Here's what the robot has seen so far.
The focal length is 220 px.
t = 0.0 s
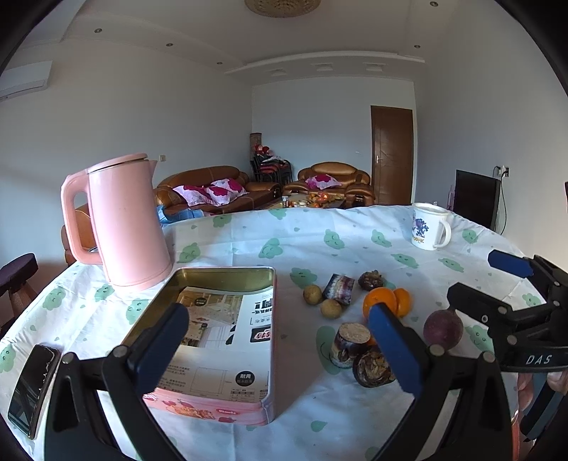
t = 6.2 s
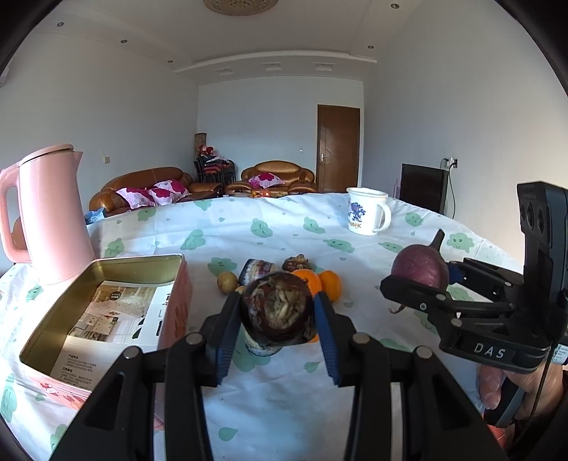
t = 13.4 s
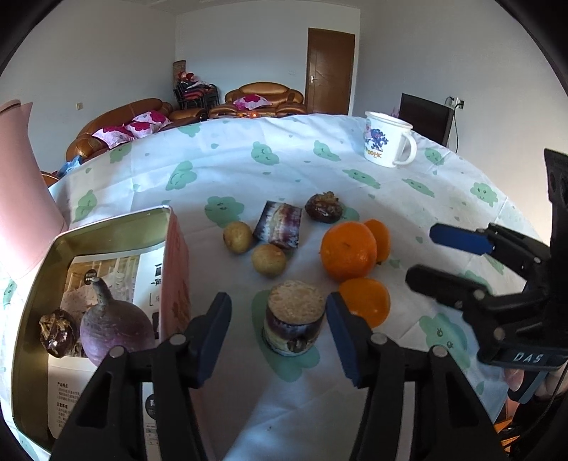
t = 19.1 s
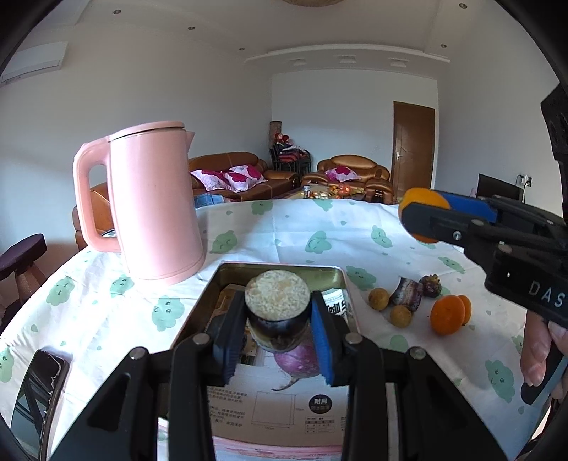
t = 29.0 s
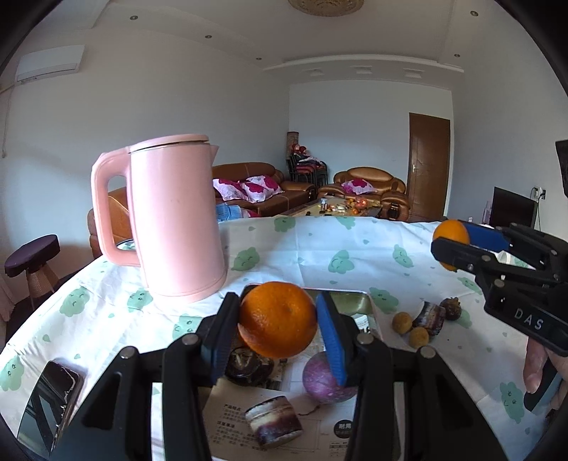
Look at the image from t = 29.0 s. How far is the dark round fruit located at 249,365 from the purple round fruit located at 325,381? ~0.068 m
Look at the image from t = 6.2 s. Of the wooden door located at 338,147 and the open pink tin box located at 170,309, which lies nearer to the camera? The open pink tin box
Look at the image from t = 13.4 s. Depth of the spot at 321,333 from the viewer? ~0.139 m
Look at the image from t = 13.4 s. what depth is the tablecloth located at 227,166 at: ~0.323 m
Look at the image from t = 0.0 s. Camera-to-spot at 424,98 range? ~2.504 m
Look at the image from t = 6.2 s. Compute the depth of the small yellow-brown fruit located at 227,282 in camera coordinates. ~0.251 m
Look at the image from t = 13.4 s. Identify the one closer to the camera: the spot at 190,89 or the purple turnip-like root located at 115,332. The purple turnip-like root located at 115,332
